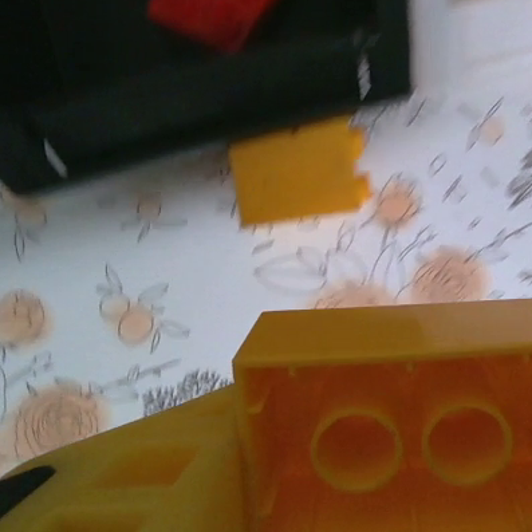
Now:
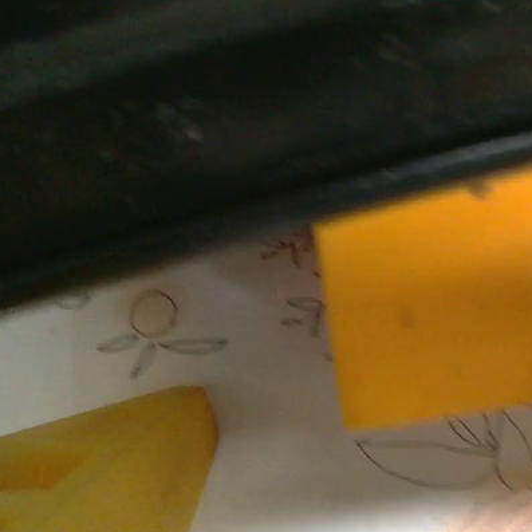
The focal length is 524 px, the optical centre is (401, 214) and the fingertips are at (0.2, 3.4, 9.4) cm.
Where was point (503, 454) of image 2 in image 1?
[329, 275]
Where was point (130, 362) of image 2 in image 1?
[137, 232]
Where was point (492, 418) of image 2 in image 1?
[322, 258]
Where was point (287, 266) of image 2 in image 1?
[218, 183]
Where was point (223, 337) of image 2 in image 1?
[184, 218]
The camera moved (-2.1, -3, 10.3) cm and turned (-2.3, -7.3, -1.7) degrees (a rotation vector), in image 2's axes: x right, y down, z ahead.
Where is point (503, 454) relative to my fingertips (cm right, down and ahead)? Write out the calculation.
In image 1: (329, 275)
Lens distortion: small
Without the rotation = (329, 275) rotated by (2.3, 7.3, 1.7) degrees = (395, 252)
Shift in y = 252 - 454 = -202 px
Pixels from centre = 252 - 214 = 38 px
Depth = (focal length × move down - pixels from centre × move ahead) / shift = (524 × (-3) - 38 × 10.3) / (-202) = (-1572 - 391.4) / (-202) = -1963.4 / (-202) = 9.7 cm
Right of the camera = (x - centre x) × depth / focal length = (503 - 401) × 9.7 / 524 = 1.9 cm
Down from the camera = (y - centre y) × depth / focal length = (454 - 214) × 9.7 / 524 = 4.4 cm
Offset = (right, down, depth) - fingertips = (1.9, 4.4, 9.7) - (0.2, 3.4, 9.4) = (1.7, 1.0, 0.3) cm
Between the fingers? maybe
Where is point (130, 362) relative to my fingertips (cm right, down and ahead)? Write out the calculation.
In image 1: (137, 232)
Lens distortion: small
Without the rotation = (137, 232) rotated by (2.3, 7.3, 1.7) degrees = (216, 204)
Shift in y = 204 - 362 = -158 px
Pixels from centre = 204 - 214 = -10 px
Depth = (focal length × move down - pixels from centre × move ahead) / shift = (524 × (-3) - (-10) × 10.3) / (-158) = (-1572 - (-103)) / (-158) = -1469 / (-158) = 9.3 cm
Right of the camera = (x - centre x) × depth / focal length = (130 - 401) × 9.3 / 524 = -4.8 cm
Down from the camera = (y - centre y) × depth / focal length = (362 - 214) × 9.3 / 524 = 2.6 cm
Offset = (right, down, depth) - fingertips = (-4.8, 2.6, 9.3) - (0.2, 3.4, 9.4) = (-5.0, -0.8, -0.1) cm
Between the fingers? no
